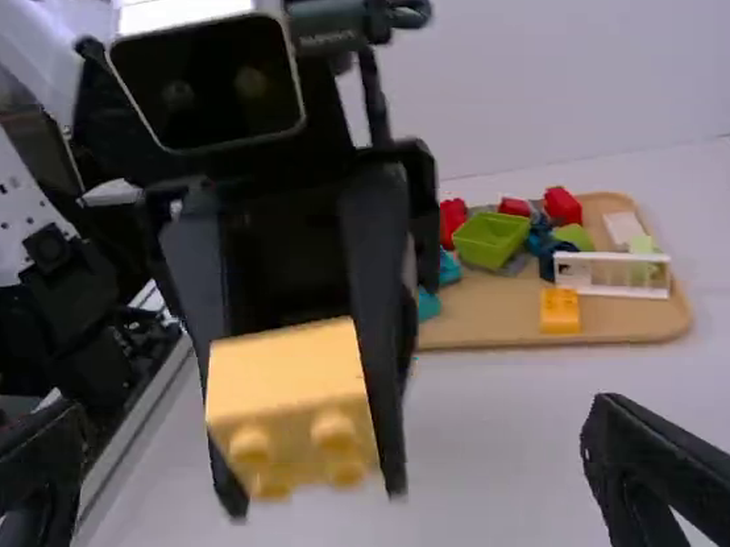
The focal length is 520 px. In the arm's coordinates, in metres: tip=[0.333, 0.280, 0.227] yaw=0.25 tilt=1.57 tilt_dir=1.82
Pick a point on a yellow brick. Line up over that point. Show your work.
Yellow brick: pixel (559, 311)
Going straight down, the gripper lands at: (340, 428)
Offset right in the image ≈ 0.145 m
Offset up in the image ≈ 0.317 m
Image right, in the arm's axes = (cos(yaw), sin(yaw)) = (cos(0.25), sin(0.25)) = (0.969, 0.247)
Image up, in the arm's axes = (-sin(yaw), cos(yaw)) = (-0.247, 0.969)
Move = offset right · image right + offset up · image up = 0.145 · (0.969, 0.247) + 0.317 · (-0.247, 0.969) = (0.062, 0.343) m
New position = tip + move = (0.333, 0.280) + (0.062, 0.343) = (0.395, 0.623) m
Length of the move = √(0.062² + 0.343²) = 0.349 m
Lined up already (within 0.02 m)? 0.349 ≥ 0.02, so no
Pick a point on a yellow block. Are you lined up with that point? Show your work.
Yellow block: pixel (291, 409)
Going straight down, the gripper lands at: (340, 428)
Offset right in the image ≈ -0.008 m
Offset up in the image ≈ 0.003 m
Image right, in the arm's axes = (cos(yaw), sin(yaw)) = (cos(0.25), sin(0.25)) = (0.969, 0.247)
Image up, in the arm's axes = (-sin(yaw), cos(yaw)) = (-0.247, 0.969)
Move = offset right · image right + offset up · image up = -0.008 · (0.969, 0.247) + 0.003 · (-0.247, 0.969) = (-0.008, 0.001) m
New position = tip + move = (0.333, 0.280) + (-0.008, 0.001) = (0.325, 0.281) m
Length of the move = √((-0.008)² + 0.001²) = 0.008 m
Lined up (within 0.02 m)? 0.008 < 0.02, so yes
